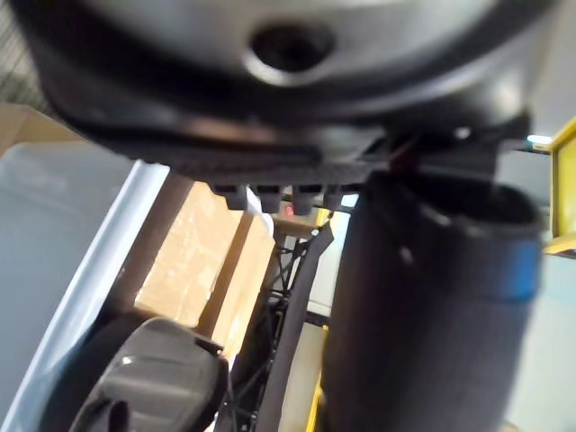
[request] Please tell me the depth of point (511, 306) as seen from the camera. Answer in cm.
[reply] 4.2 centimetres
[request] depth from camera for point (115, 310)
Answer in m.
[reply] 0.288 metres
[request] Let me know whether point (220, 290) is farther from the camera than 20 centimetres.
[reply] yes
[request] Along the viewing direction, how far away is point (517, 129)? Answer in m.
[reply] 0.052 metres
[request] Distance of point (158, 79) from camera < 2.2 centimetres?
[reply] no
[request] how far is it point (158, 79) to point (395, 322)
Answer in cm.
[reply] 5.9 centimetres
